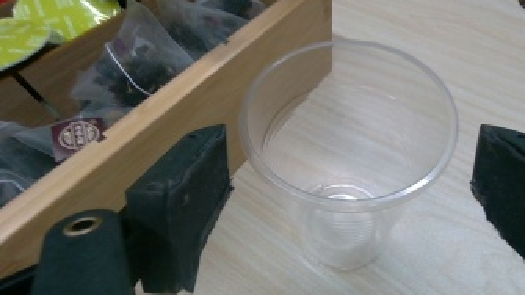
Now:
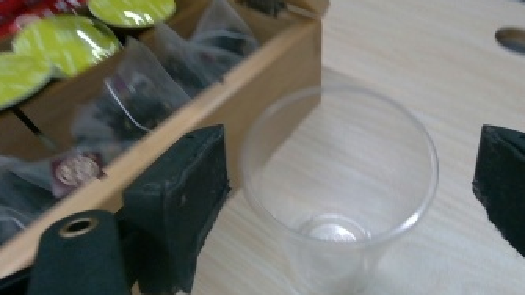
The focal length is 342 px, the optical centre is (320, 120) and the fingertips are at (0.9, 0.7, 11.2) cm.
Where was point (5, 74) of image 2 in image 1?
[3, 38]
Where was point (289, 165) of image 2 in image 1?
[297, 133]
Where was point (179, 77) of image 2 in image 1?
[182, 40]
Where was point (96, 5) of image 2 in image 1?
out of view
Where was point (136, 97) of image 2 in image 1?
[138, 61]
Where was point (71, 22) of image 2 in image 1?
out of view
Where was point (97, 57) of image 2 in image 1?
[98, 22]
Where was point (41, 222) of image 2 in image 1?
[41, 186]
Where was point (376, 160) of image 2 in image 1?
[390, 124]
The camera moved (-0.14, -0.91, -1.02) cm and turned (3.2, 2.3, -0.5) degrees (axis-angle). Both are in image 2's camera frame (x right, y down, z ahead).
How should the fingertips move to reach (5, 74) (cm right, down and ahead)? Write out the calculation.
Match in image 1: (3, 38)
Lens distortion: small
Without the rotation = (3, 38) rotated by (-3.2, -2.3, 0.5) degrees = (-19, 52)
Shift in x = -19 - 5 = -24 px
Pixels from centre = -19 - 320 = -339 px
Depth = (focal length * move right - pixels from centre * move ahead) / shift = (342 * (-0.14) - (-339) * (-1.02)) / (-24) = (-47.88 - 345.78) / (-24) = -393.66 / (-24) = 16.4 cm
Right of the camera ~ -15.3 cm
Down from the camera ~ -2.2 cm
Offset = (right, down, depth) - fingertips = (-15.3, -2.2, 16.4) - (0.9, 0.7, 11.2) = (-16.2, -2.9, 5.2) cm
Would the fingertips close on that exact spot? no
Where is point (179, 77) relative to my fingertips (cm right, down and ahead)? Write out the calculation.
Match in image 1: (182, 40)
Lens distortion: small
Without the rotation = (182, 40) rotated by (-3.2, -2.3, 0.5) degrees = (168, 57)
Shift in y = 57 - 77 = -20 px
Pixels from centre = 57 - 120 = -63 px
Depth = (focal length * move down - pixels from centre * move ahead) / shift = (342 * (-0.91) - (-63) * (-1.02)) / (-20) = (-311.22 - 64.26) / (-20) = -375.48 / (-20) = 18.8 cm
Right of the camera = (x - centre x) * depth / focal length = (179 - 320) * 18.8 / 342 = -7.8 cm
Down from the camera = (y - centre y) * depth / focal length = (77 - 120) * 18.8 / 342 = -2.4 cm
Offset = (right, down, depth) - fingertips = (-7.8, -2.4, 18.8) - (0.9, 0.7, 11.2) = (-8.7, -3.1, 7.6) cm
Would the fingertips close on that exact spot? no
